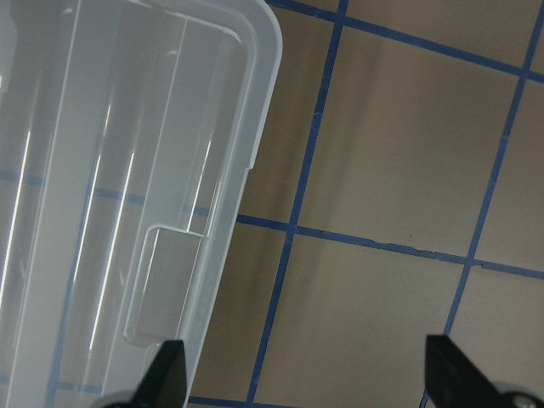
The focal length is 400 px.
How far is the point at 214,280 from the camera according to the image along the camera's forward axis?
26.2 centimetres

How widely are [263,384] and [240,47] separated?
40.8cm

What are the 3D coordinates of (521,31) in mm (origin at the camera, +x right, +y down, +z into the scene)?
(291, -203, 460)

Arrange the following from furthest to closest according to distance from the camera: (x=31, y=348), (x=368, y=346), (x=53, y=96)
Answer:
(x=368, y=346) > (x=31, y=348) > (x=53, y=96)

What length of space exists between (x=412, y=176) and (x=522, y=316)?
10.36 inches

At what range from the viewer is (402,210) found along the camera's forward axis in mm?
484

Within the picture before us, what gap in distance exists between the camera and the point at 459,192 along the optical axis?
0.49 metres

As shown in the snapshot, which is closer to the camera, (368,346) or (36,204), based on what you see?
(36,204)

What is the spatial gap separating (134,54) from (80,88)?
0.217 ft

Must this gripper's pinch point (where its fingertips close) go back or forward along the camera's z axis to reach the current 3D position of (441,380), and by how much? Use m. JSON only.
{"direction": "back", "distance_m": 0.029}

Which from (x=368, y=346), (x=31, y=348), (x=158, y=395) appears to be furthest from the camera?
(x=368, y=346)

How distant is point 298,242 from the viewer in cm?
47.4

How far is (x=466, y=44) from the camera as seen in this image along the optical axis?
454mm

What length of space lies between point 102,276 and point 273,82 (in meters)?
0.32

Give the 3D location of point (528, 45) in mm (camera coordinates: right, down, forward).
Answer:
(301, -188, 465)

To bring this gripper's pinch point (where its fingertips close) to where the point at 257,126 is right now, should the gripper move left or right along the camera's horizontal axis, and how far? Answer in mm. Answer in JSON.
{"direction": "left", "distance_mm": 22}

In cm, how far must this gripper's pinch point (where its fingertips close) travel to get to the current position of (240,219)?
30.6

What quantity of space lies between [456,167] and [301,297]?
0.25 metres

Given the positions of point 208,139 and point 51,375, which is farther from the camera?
point 51,375

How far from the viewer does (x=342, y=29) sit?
43.2 centimetres

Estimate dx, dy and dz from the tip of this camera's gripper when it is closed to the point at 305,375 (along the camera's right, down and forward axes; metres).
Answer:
(0.029, 0.164, 0.351)

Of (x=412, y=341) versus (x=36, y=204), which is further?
(x=412, y=341)

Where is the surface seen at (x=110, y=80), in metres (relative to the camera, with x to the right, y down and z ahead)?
(-0.170, -0.128, 0.410)

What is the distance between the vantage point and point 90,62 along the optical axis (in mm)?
404

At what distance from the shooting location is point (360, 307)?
503 mm

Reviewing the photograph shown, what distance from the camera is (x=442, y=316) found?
521mm

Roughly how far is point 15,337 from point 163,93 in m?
0.33
